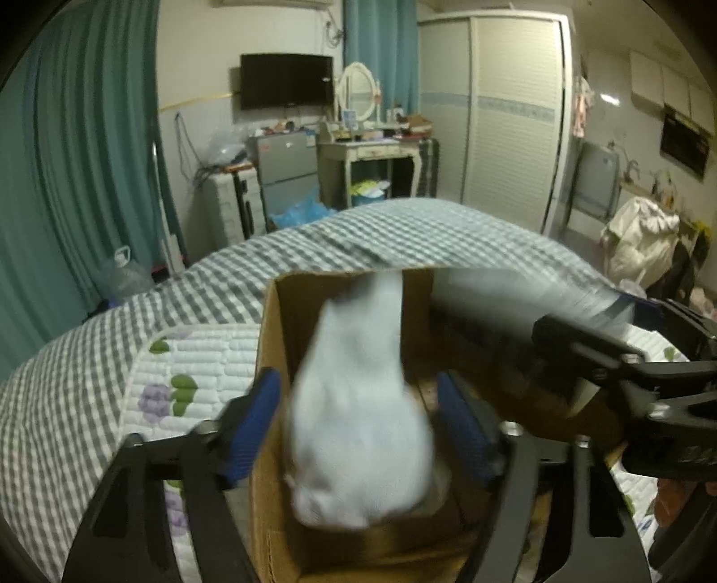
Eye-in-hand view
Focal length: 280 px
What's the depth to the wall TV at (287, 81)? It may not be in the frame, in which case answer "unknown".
About 1.43 m.

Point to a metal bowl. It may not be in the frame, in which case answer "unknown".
unknown

